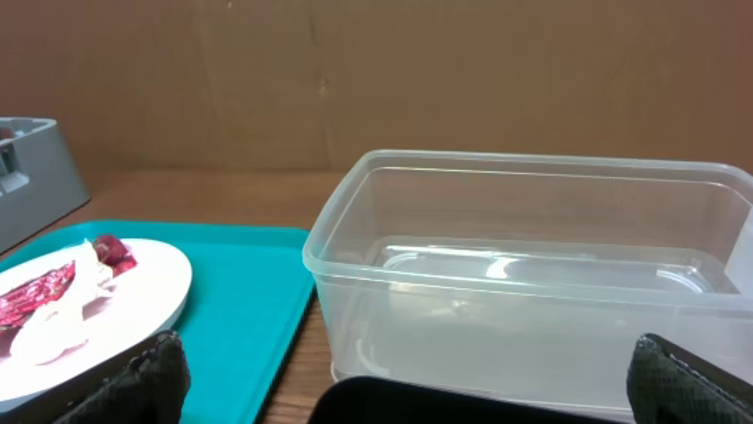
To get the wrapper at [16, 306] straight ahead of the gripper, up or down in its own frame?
down
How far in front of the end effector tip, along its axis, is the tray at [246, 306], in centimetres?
approx. 23.9 centimetres
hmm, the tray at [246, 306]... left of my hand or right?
left
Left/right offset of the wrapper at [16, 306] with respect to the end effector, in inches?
11.9 inches left
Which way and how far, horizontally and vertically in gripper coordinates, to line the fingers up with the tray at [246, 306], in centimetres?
13.6 centimetres left / 18.0 centimetres down
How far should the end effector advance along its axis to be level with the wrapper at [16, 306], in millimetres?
approx. 210 millimetres
